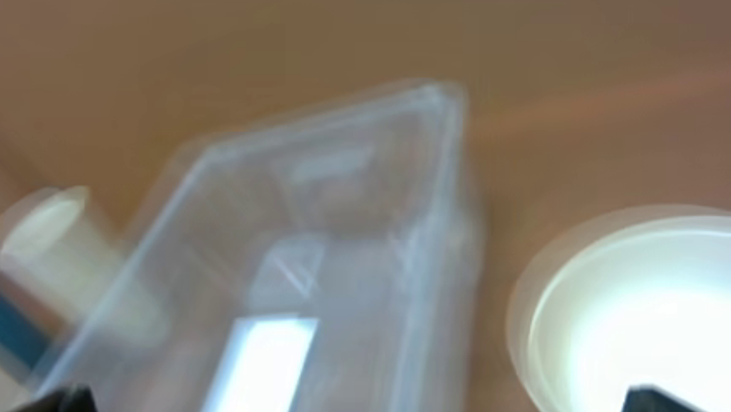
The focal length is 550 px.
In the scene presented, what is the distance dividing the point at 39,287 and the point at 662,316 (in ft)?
1.75

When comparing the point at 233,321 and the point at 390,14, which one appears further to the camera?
the point at 390,14

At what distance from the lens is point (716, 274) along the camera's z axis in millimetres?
338

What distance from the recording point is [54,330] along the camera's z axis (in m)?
0.63

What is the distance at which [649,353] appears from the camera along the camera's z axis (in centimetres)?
35.5

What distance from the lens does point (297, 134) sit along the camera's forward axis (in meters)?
0.52

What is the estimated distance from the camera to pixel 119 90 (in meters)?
0.77

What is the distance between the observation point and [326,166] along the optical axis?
1.724 ft

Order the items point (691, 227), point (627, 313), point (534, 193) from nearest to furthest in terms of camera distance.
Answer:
point (691, 227)
point (627, 313)
point (534, 193)

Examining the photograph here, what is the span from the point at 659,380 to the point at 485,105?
0.39m

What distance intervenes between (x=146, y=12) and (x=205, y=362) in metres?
0.44

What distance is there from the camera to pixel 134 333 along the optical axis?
0.45m

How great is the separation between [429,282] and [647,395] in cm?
21.6

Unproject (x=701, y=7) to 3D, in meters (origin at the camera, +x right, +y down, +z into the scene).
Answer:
(0.320, -0.189, 0.531)

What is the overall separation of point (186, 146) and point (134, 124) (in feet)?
0.28

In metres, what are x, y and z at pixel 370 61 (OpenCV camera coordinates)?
(0.005, -0.170, 0.651)

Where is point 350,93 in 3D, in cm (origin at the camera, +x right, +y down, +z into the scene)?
(-2.0, -13.9, 68.4)

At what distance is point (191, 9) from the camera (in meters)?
0.66

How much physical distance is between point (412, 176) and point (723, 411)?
28.9cm

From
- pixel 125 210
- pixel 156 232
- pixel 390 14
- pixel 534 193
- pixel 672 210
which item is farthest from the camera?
pixel 125 210

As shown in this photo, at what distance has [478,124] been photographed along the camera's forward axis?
0.64m

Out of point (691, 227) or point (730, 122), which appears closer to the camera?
point (691, 227)

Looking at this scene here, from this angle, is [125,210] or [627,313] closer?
[627,313]
